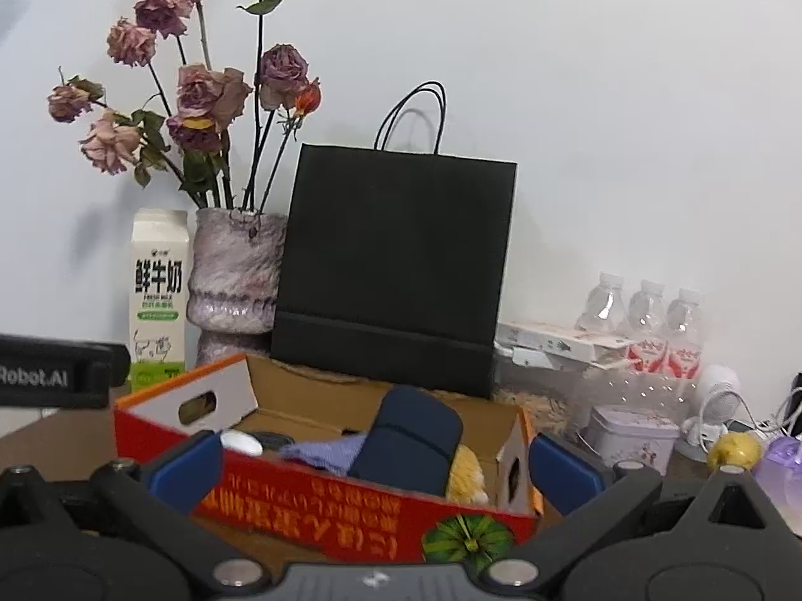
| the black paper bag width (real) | 24.8 centimeters |
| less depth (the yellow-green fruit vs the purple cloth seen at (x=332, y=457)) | The purple cloth |
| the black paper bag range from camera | 51.0 centimeters |
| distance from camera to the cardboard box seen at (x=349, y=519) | 28.9 centimeters |
